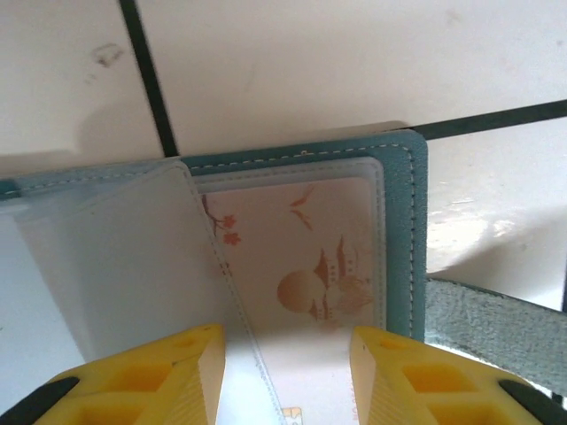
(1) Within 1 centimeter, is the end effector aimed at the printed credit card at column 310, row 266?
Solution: No.
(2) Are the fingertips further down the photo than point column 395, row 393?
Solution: No.
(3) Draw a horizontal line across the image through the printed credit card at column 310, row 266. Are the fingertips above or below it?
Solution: Below.
